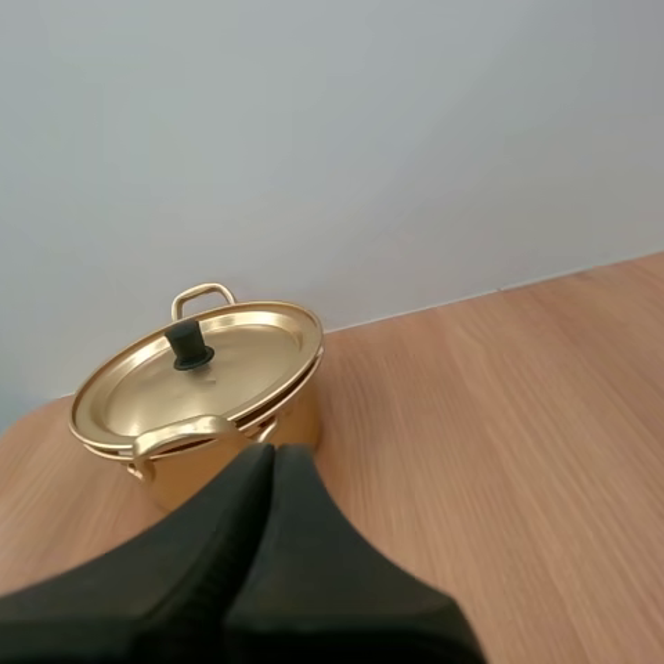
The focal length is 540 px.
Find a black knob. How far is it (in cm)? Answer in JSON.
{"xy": [186, 338], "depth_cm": 33.9}
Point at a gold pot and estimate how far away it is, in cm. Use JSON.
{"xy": [217, 383], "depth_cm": 32.0}
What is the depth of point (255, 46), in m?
0.395
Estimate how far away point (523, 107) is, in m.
0.423
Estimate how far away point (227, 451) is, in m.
0.295
